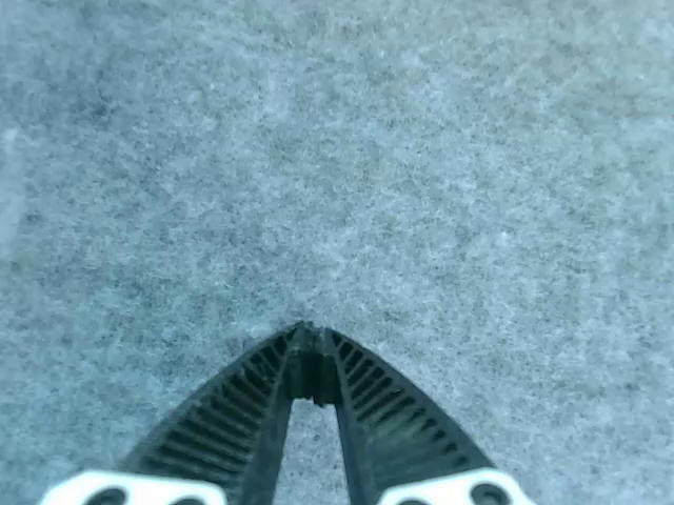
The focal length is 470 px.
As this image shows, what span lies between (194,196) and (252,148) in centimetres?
2.3

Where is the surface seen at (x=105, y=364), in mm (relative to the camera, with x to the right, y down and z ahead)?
(-72, 33, 144)

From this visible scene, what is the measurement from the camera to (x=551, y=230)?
147mm

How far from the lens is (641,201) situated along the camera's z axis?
0.149m

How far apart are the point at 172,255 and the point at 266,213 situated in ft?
0.104

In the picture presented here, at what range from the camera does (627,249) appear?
146mm

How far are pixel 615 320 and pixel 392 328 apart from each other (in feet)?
0.218

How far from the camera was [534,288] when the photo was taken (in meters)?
0.143

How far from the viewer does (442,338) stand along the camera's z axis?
14.1cm

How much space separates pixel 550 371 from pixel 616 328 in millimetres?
24

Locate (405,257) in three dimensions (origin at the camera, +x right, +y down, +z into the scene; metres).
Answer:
(0.018, 0.001, 0.145)

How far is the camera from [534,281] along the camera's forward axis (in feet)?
0.472

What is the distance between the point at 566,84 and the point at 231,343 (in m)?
0.135

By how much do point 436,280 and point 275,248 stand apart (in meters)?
0.050

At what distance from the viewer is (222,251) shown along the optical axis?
0.146 metres

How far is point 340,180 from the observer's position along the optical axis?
0.488 ft

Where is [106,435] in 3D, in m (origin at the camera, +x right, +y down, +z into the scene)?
(-0.068, 0.052, 0.136)

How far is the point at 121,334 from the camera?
145 mm
